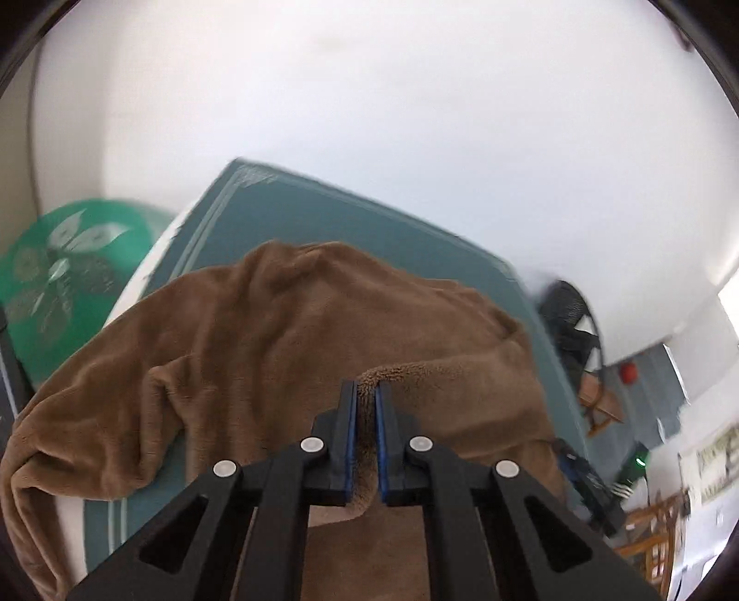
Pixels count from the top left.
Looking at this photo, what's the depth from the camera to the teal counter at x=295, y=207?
It's 17.3 in away.
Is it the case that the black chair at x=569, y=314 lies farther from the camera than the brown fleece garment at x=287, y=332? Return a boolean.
true
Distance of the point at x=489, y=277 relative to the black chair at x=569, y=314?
My estimate is 19.6 in.
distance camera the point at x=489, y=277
The camera is 23.9 in from the point at x=489, y=277.
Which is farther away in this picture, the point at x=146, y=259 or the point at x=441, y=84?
Looks like the point at x=441, y=84.
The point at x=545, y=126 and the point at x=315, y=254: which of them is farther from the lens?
The point at x=545, y=126, I'd say.
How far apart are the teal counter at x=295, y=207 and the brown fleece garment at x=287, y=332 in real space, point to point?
Around 10.9 in, point to point.
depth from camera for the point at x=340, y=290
Estimated at 12.3 in.
